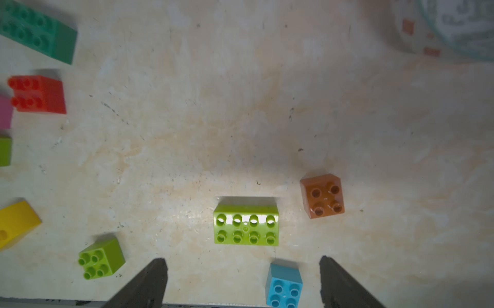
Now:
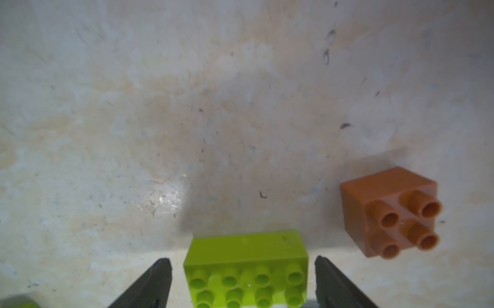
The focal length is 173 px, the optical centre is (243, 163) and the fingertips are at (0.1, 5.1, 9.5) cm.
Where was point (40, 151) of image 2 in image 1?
[153, 148]
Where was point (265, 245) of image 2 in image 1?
[257, 209]
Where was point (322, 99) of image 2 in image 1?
[289, 136]
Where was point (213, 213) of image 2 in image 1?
[231, 191]
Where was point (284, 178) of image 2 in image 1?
[270, 174]
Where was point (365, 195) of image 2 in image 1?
[308, 182]
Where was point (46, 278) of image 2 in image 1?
[129, 222]
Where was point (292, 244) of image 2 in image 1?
[272, 210]
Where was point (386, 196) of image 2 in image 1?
[316, 182]
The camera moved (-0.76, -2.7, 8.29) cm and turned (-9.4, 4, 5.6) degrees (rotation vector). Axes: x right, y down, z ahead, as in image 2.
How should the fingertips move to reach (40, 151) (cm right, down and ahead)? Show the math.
In image 1: (153, 148)
Lens distortion: small
Without the rotation = (153, 148) rotated by (9.4, -4, -5.6) degrees = (132, 128)
Disparity in x = 132 - 40 = 92 px
Pixels from centre = 132 - 243 = -111 px
Depth = (focal length * move right - pixels from centre * move ahead) / disparity = (173 * (-0.76) - (-111) * 8.29) / 92 = (-131.48 - (-920.19)) / 92 = 788.71 / 92 = 8.6 cm
Right of the camera = (x - centre x) * depth / focal length = (40 - 243) * 8.6 / 173 = -10.1 cm
Down from the camera = (y - centre y) * depth / focal length = (151 - 163) * 8.6 / 173 = -0.6 cm
Offset = (right, down, depth) - fingertips = (-10.1, -0.6, 8.6) - (0.1, 5.1, 9.5) = (-10.2, -5.7, -0.9) cm
Would closing now pinch that exact spot? no
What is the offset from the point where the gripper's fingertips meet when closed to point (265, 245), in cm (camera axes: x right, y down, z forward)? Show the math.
In image 1: (257, 209)
Lens distortion: small
Without the rotation = (257, 209) rotated by (9.4, -4, -5.6) degrees = (248, 179)
Disparity in y = 179 - 245 = -66 px
Pixels from centre = 179 - 163 = 16 px
Depth = (focal length * move down - pixels from centre * move ahead) / disparity = (173 * (-2.7) - 16 * 8.29) / (-66) = (-467.1 - 132.64) / (-66) = -599.74 / (-66) = 9.1 cm
Right of the camera: about 1.1 cm
Down from the camera: about 4.0 cm
Offset = (right, down, depth) - fingertips = (1.1, 4.0, 9.1) - (0.1, 5.1, 9.5) = (1.0, -1.1, -0.4) cm
Would closing now pinch that exact spot? maybe
